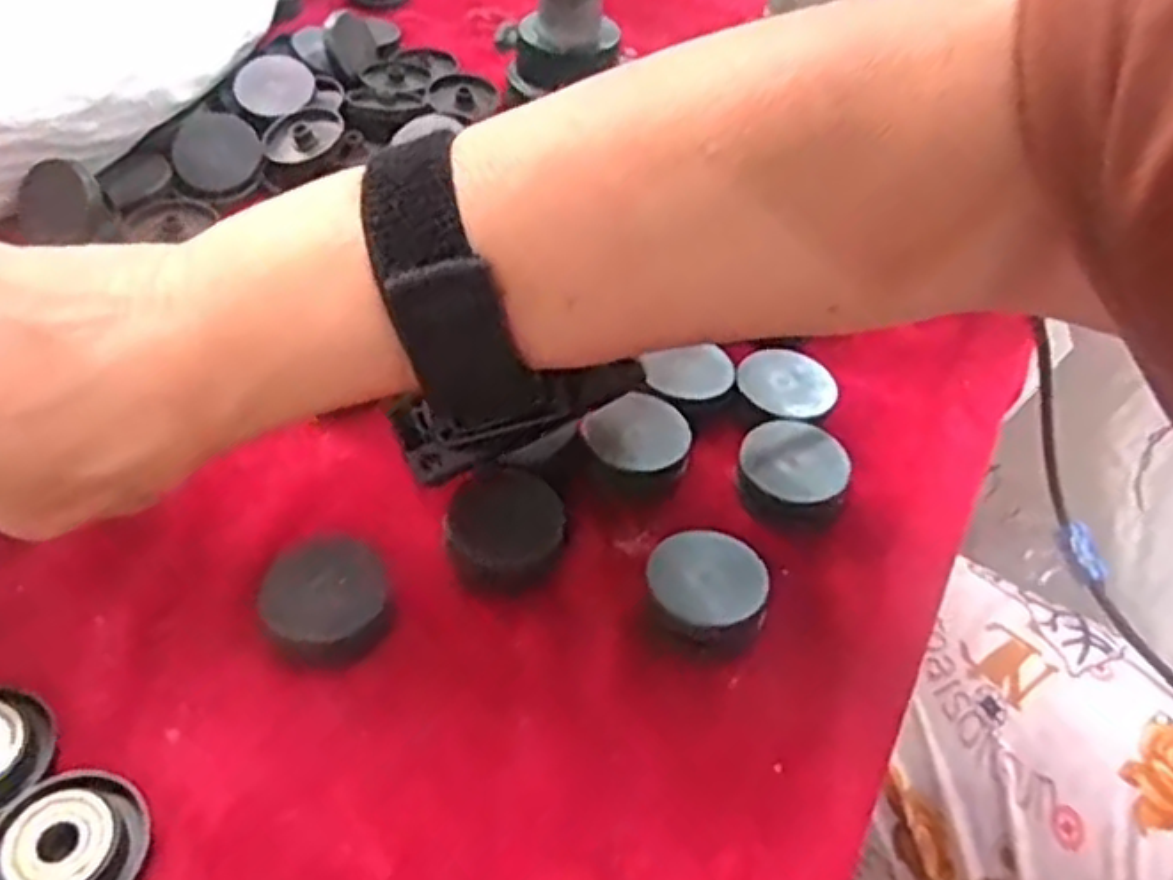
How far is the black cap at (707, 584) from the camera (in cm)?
27.5
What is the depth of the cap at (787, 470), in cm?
30.8
